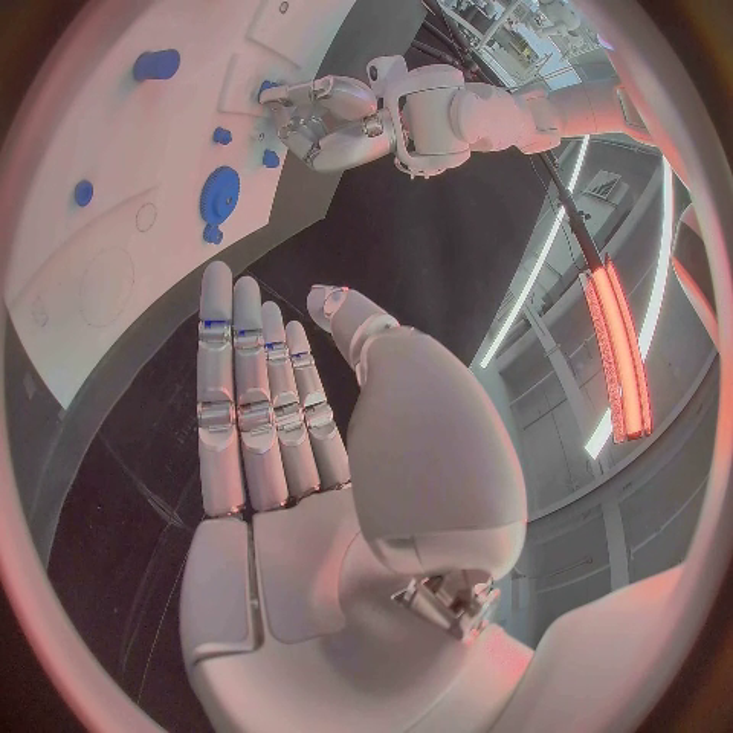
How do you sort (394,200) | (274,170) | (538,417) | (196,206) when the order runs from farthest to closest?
(538,417), (394,200), (274,170), (196,206)

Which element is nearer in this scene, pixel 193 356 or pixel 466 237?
pixel 193 356

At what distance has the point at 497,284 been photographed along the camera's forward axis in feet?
3.38

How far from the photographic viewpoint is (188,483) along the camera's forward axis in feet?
1.58

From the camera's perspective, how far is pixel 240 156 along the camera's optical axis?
0.18 metres

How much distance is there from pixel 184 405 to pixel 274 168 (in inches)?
26.00

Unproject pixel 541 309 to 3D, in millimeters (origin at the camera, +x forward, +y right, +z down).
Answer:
(2237, 2622, -660)

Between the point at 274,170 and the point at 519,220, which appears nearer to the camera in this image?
the point at 274,170

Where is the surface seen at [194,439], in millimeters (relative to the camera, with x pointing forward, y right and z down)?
(552, -560, 198)

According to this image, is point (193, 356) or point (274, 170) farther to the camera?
point (193, 356)

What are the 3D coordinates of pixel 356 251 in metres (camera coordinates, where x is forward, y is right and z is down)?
(0.948, -0.013, -0.451)

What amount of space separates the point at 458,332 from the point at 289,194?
1083 millimetres

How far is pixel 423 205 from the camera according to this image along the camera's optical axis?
2.870ft

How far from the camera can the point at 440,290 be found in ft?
3.42

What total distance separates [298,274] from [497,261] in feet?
3.63

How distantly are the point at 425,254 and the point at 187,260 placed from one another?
1016 mm

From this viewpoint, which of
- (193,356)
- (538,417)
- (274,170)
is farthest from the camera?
(538,417)

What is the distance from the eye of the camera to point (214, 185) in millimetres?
162

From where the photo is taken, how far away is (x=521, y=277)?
2.27 metres

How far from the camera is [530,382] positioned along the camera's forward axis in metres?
2.15

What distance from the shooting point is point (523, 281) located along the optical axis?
7.335ft

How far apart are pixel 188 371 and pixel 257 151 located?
682 mm

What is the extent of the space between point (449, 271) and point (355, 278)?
20.11 inches
